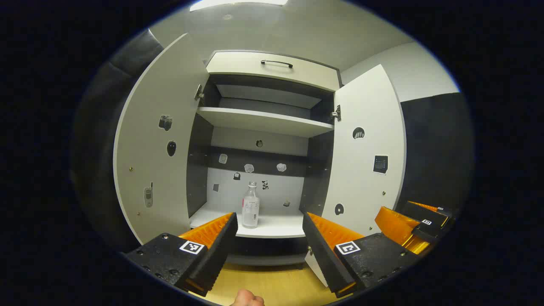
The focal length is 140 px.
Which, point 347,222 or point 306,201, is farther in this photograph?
point 306,201

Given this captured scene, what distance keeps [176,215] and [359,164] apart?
49.5 centimetres

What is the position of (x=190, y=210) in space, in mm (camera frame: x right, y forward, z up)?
(-290, 389, -225)

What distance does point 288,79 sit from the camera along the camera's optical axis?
1.240ft

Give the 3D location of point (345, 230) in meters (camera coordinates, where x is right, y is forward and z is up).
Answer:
(0.063, 0.087, -0.072)

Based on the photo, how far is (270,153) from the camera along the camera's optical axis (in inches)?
24.85

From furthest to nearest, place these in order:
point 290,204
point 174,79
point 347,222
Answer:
point 290,204, point 347,222, point 174,79

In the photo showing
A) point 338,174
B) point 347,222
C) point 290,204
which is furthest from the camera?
point 290,204

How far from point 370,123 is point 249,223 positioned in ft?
1.582

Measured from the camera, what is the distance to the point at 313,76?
0.383m

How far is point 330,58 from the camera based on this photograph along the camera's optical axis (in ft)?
3.362

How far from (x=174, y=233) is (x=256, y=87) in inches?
25.07

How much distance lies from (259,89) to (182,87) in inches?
13.35

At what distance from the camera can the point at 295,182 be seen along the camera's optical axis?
635mm

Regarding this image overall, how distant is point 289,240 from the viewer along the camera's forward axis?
53.7 cm

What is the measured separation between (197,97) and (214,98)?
18.6 cm

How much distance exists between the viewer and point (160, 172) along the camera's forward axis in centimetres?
21.5

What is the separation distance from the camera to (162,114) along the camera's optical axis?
0.194 meters

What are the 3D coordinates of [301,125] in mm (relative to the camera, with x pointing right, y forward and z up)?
(106, 456, 119)

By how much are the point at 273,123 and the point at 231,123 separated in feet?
0.565

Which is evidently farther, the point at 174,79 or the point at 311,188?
the point at 311,188

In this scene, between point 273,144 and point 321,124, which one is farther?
point 273,144

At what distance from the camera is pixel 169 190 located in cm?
24.9
